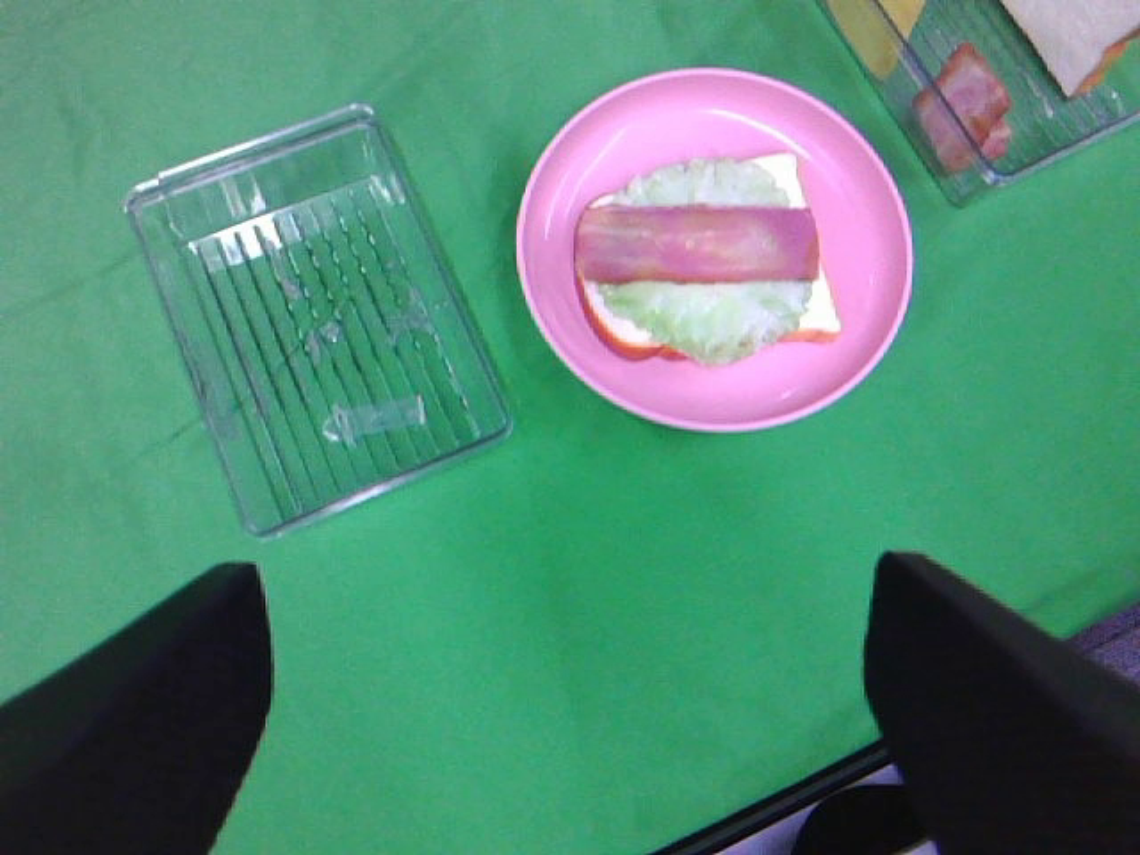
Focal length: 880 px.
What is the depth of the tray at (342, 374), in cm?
45.2
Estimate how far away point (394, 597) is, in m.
0.446
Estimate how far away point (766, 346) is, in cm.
48.2
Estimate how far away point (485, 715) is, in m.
0.433
